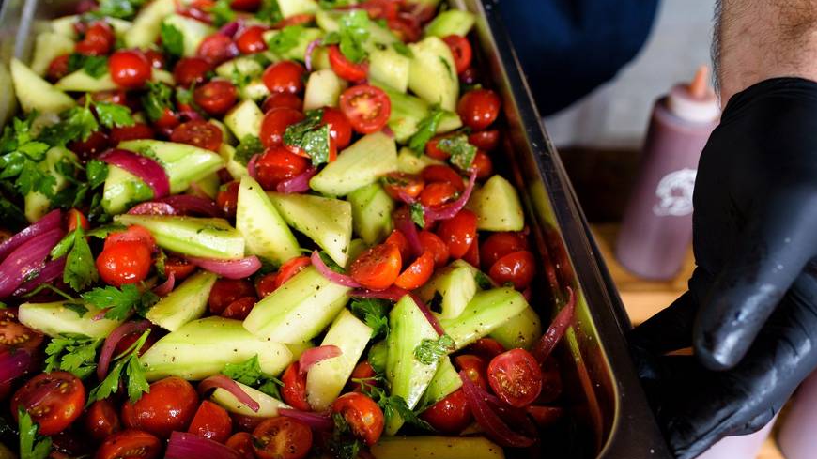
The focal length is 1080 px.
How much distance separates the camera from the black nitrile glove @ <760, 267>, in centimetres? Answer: Roughly 47.4 centimetres.
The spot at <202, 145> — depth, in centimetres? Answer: Roughly 67.8 centimetres.
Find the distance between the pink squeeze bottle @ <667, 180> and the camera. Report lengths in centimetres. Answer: Roughly 77.3 centimetres.
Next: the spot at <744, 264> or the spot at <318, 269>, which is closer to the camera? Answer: The spot at <744, 264>.
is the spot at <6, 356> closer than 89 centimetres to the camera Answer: Yes.
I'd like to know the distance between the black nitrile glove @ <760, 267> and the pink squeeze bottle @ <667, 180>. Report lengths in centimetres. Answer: Roughly 30.5 centimetres.
